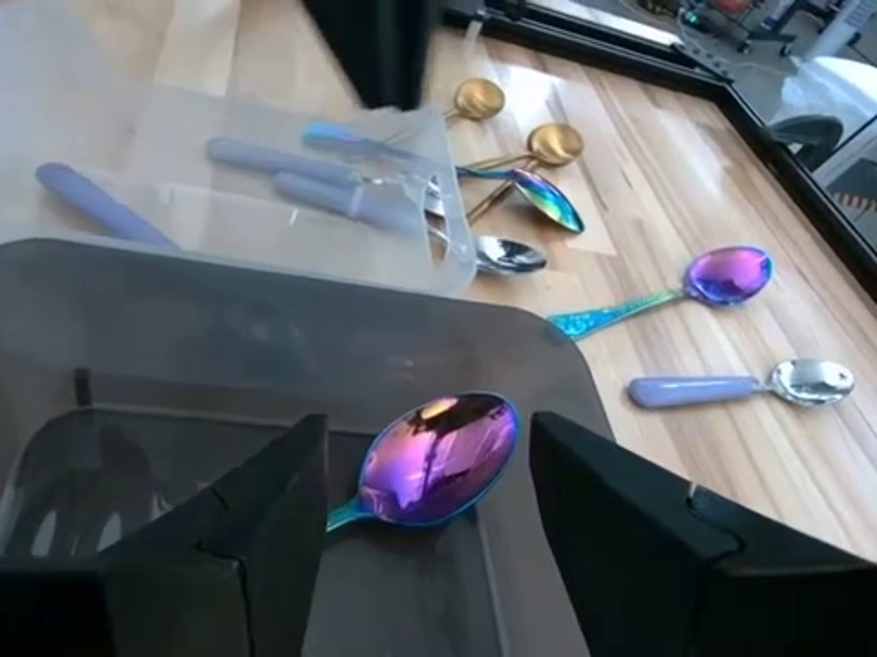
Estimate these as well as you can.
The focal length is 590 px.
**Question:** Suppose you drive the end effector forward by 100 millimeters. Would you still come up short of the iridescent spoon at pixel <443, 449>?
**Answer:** no

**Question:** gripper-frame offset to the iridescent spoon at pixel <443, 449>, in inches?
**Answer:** right 0.4 inches; down 2.2 inches; forward 3.3 inches

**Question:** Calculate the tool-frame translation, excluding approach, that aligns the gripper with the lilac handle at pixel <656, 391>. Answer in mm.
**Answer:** right 139 millimeters; down 87 millimeters

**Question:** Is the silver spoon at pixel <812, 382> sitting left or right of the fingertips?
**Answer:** right

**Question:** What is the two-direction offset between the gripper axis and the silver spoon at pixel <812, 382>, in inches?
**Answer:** right 9.9 inches; down 3.9 inches

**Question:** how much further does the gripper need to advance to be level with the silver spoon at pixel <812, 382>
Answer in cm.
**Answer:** approx. 22.8 centimeters

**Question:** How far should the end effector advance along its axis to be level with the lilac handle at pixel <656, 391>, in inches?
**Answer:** approx. 7.7 inches

